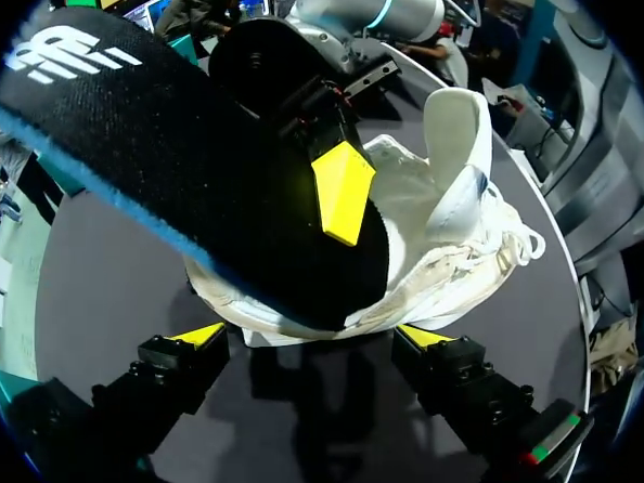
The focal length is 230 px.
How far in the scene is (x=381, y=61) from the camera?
10.4 cm

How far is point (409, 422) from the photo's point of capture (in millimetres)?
137

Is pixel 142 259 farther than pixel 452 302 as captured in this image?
Yes

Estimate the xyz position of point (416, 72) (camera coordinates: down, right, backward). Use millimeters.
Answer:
(-459, 255, -455)

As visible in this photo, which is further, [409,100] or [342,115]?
[409,100]

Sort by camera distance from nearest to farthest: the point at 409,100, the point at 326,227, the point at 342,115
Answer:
the point at 326,227 → the point at 342,115 → the point at 409,100

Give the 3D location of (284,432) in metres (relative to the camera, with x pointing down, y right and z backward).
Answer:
(0.154, -0.030, -0.135)

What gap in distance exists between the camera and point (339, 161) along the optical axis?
0.092m

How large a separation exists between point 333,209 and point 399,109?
13.88 inches

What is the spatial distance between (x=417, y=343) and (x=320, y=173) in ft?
0.274

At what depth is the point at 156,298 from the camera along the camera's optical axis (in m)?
0.184

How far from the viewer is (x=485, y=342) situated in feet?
0.543

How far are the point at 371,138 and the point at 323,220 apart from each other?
253 millimetres

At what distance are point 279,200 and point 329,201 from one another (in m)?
0.022

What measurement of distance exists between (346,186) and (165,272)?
0.688 feet

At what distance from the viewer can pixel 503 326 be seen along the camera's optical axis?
0.171m

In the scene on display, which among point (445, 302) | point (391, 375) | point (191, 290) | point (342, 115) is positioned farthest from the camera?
point (191, 290)

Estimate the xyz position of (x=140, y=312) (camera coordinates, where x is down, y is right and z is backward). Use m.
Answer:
(0.073, -0.190, -0.176)

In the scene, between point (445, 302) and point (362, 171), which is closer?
point (362, 171)

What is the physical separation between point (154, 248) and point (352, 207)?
9.21 inches

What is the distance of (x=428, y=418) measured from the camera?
5.41 inches

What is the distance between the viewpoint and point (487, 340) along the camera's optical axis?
16.7cm

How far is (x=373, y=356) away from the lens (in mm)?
167
